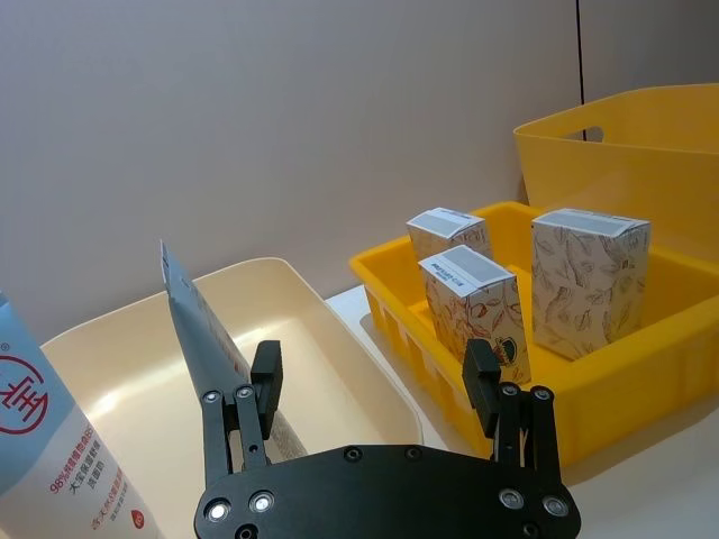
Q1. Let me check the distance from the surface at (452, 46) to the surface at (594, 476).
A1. Somewhere around 43.2 cm.

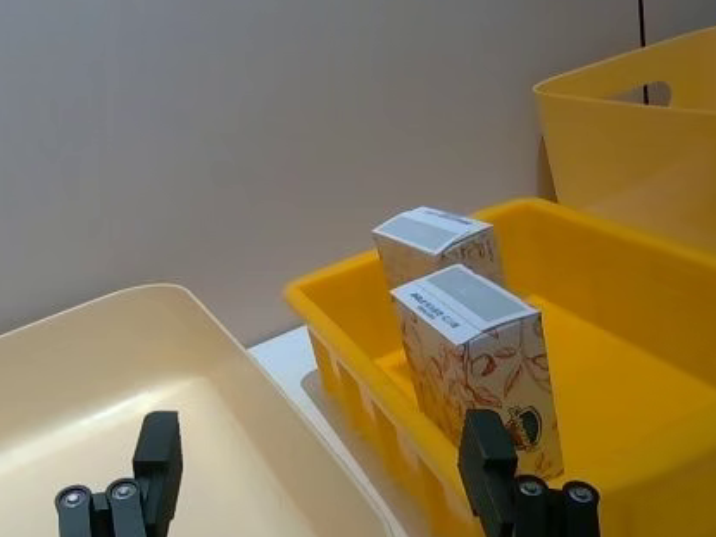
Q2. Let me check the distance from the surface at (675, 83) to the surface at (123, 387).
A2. Somewhere around 50.6 cm.

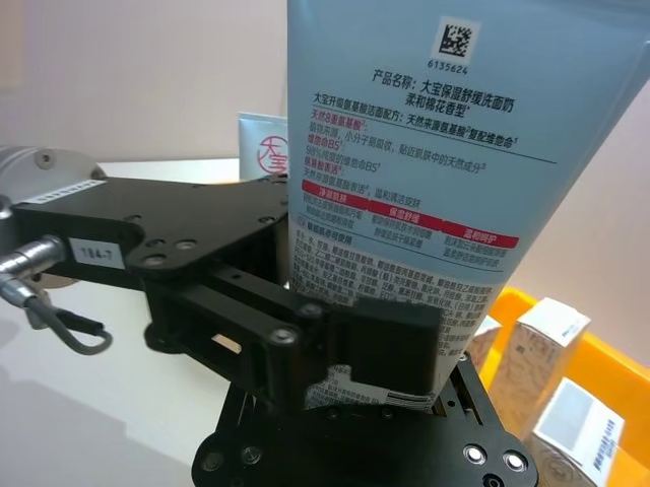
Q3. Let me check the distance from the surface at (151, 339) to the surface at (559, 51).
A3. Somewhere around 10.8 cm.

